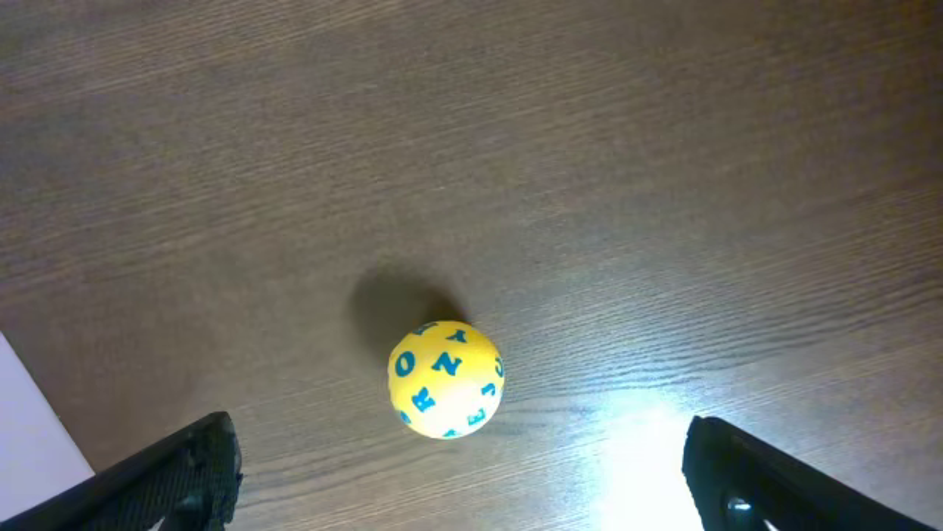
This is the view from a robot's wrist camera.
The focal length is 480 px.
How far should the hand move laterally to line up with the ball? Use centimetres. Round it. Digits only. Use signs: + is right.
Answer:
-1
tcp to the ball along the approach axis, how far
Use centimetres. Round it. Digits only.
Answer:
13
